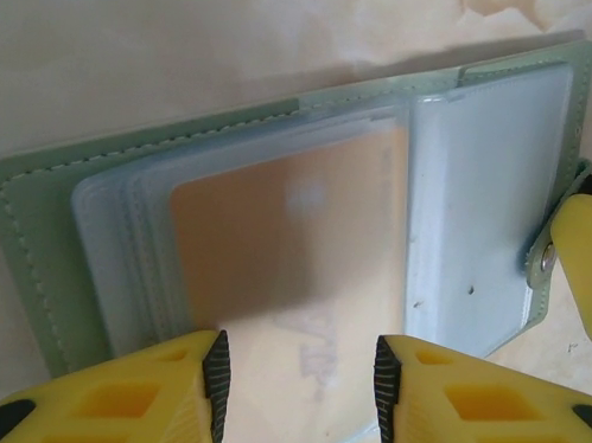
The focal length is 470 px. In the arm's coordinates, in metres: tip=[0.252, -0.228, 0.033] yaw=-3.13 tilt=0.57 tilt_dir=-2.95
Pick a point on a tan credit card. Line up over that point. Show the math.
Tan credit card: pixel (282, 216)
Spot straight below the gripper: (264, 312)
Offset right in the picture ≈ 0.005 m
Offset up in the picture ≈ 0.023 m
Picture right, in the arm's axes = (cos(yaw), sin(yaw)) = (cos(-3.13), sin(-3.13)) = (-1.000, -0.012)
Picture up, in the arm's axes = (-sin(yaw), cos(yaw)) = (0.012, -1.000)
Move = offset right × picture right + offset up × picture up = 0.005 × (-1.000, -0.012) + 0.023 × (0.012, -1.000) = (-0.005, -0.023) m
Target = tip + move = (0.252, -0.228) + (-0.005, -0.023) = (0.247, -0.251) m
Length of the move = √((-0.005)² + (-0.023)²) = 0.024 m
Lined up to begin with (within 0.02 m)? 0.024 ≥ 0.02, so no
